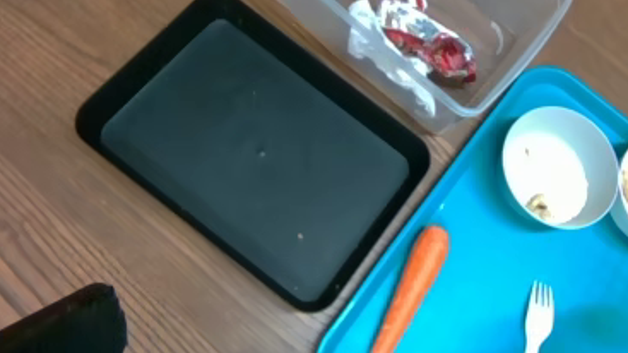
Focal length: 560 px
Operator: How distant is the carrot at (430, 247) from the gripper fingertips, in cm?
Robot: 41.4 centimetres
